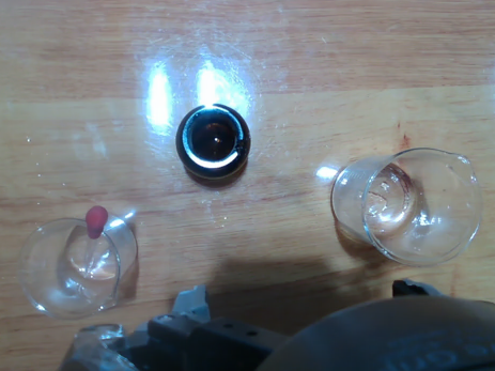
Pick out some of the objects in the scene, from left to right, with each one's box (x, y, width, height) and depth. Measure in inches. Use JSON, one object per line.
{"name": "clear glass beaker", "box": [18, 215, 120, 104], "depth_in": 16.9}
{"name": "red rubber dropper", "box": [86, 205, 22, 34], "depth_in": 12.0}
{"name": "black bottle", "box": [176, 104, 74, 76], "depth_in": 13.0}
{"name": "clear glass beaker", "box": [331, 149, 151, 117], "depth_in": 16.7}

